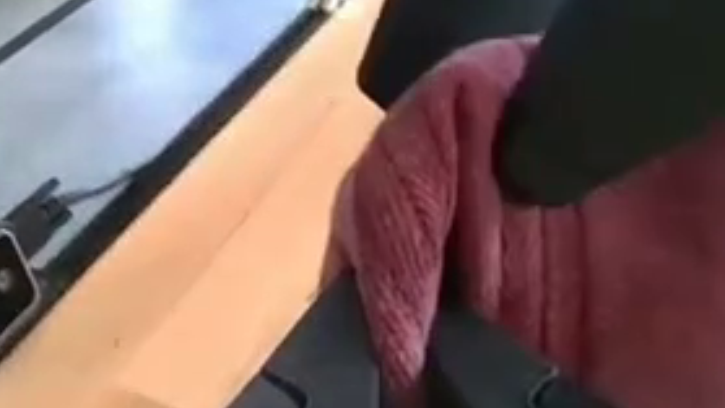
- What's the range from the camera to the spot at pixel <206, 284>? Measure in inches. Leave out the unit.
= 14.7
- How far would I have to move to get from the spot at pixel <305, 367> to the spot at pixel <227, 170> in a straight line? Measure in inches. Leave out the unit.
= 14.4
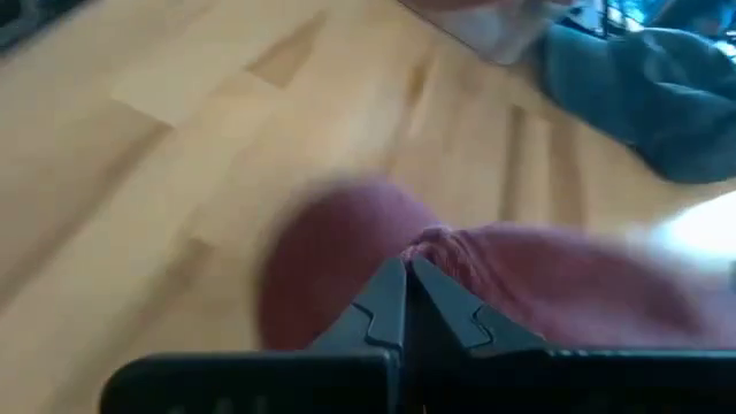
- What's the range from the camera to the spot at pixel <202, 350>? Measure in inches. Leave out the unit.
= 6.7
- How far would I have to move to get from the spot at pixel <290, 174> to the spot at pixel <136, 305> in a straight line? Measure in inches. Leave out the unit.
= 4.1
